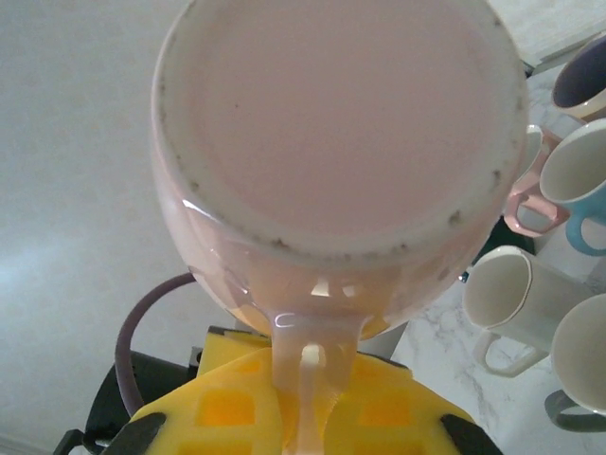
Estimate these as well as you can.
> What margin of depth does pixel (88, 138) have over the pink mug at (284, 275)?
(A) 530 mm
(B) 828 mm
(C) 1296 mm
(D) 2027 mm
(A)
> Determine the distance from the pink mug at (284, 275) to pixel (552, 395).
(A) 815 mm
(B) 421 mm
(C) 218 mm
(B)
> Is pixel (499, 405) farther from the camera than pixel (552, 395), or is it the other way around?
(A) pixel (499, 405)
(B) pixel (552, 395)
(A)
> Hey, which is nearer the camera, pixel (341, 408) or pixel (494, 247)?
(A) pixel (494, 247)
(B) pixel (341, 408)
(B)
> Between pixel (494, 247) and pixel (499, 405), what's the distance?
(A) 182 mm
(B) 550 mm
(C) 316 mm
(A)
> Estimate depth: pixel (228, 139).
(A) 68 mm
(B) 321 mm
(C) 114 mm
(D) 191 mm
(A)
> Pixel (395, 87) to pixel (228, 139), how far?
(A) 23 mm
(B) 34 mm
(B)
